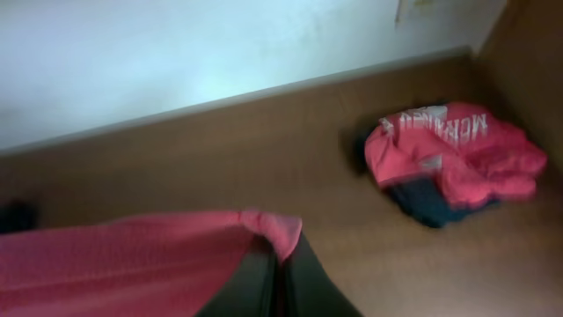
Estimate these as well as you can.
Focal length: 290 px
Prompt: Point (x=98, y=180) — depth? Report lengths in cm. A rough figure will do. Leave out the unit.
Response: 74

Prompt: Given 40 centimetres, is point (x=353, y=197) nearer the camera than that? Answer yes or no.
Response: No

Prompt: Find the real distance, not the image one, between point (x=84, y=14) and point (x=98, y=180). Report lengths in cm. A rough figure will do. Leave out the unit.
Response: 40

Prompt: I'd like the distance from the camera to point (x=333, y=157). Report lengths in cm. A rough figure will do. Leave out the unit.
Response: 67

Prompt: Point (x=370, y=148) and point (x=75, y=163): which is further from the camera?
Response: point (x=75, y=163)

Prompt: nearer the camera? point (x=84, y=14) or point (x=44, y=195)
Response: point (x=84, y=14)

